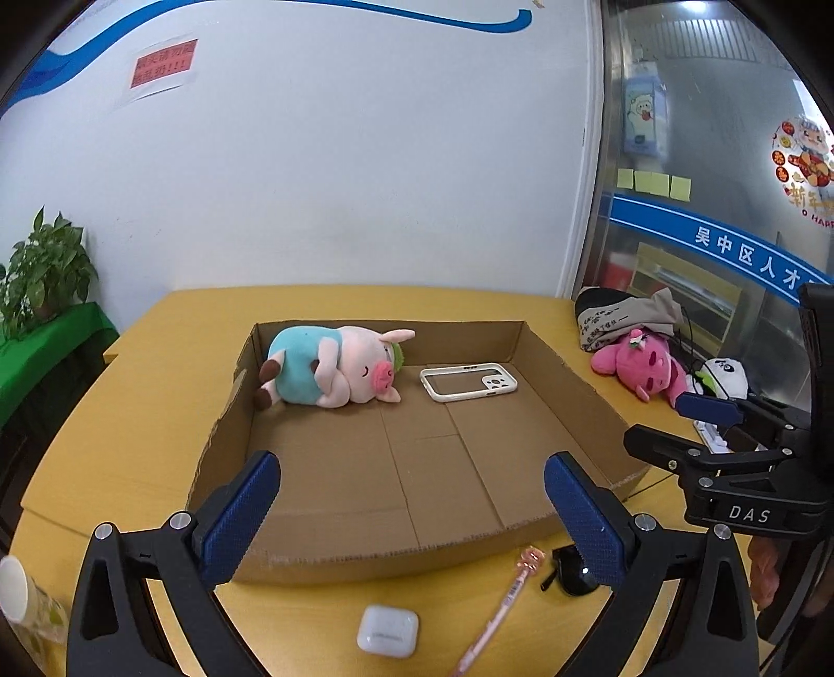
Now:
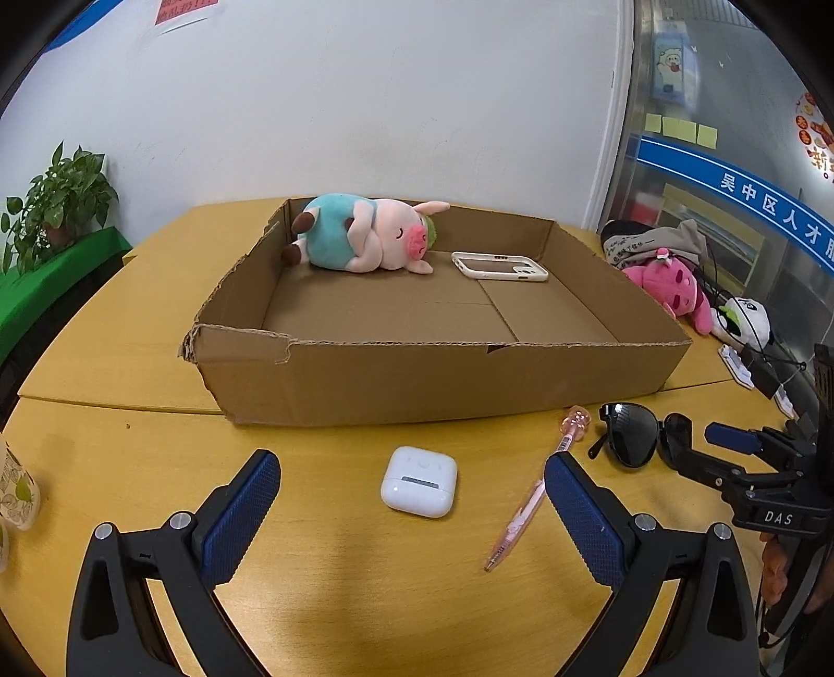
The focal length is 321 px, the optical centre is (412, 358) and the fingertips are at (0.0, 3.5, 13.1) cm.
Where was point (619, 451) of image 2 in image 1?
[567, 586]
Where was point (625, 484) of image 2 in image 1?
[574, 609]
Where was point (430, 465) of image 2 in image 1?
[395, 622]
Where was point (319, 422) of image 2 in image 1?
[300, 581]
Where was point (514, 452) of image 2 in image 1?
[470, 597]
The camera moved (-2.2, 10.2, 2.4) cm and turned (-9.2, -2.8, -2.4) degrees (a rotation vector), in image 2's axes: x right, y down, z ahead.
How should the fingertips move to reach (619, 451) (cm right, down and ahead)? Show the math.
Same point in image 1: (567, 586)
Lens distortion: too large to triangulate
Depth ≈ 20.9 cm
Right of the camera ≈ 16.4 cm
Down from the camera ≈ 7.4 cm
Offset = (right, down, depth) - fingertips = (16.4, 7.4, 20.9) - (0.0, 3.5, 13.1) = (16.4, 3.9, 7.8) cm
Would the fingertips close on that exact spot? no
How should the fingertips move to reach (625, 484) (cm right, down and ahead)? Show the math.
Same point in image 1: (574, 609)
Lens distortion: too large to triangulate
Depth ≈ 20.3 cm
Right of the camera ≈ 17.2 cm
Down from the camera ≈ 10.2 cm
Offset = (right, down, depth) - fingertips = (17.2, 10.2, 20.3) - (0.0, 3.5, 13.1) = (17.2, 6.7, 7.2) cm
Would the fingertips close on that exact spot? no
